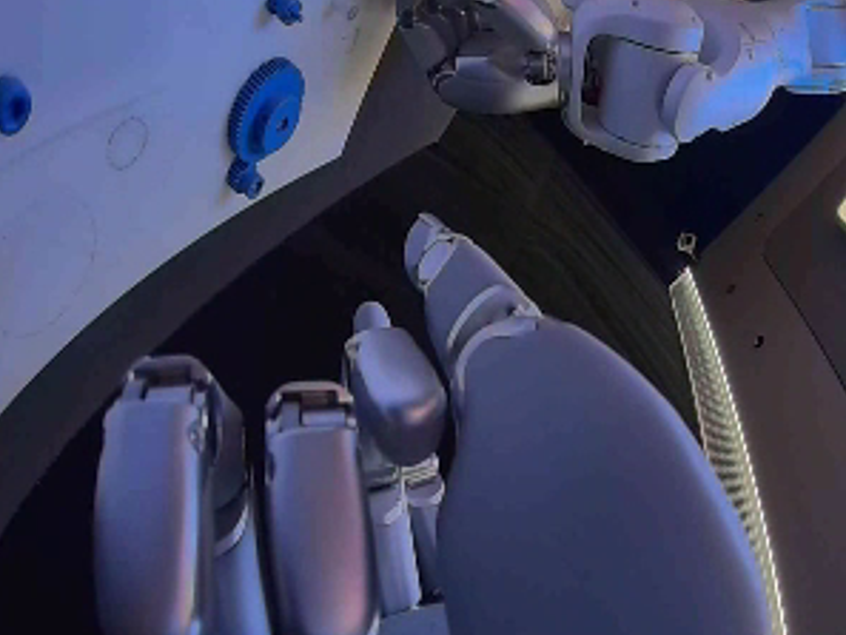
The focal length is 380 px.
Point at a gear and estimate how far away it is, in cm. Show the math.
Location: (263, 109)
Edges: (252, 163), (279, 58)
Size in the image = √((279 − 252)² + (163 − 58)²) = 108 px
Real size ≈ 5.7 cm
Depth = focal length × real size / size in the image = 380 × 5.7 / 108 = 20.1 cm
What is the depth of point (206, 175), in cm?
19.3
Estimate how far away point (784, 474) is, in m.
1.388
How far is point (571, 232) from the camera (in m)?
2.001
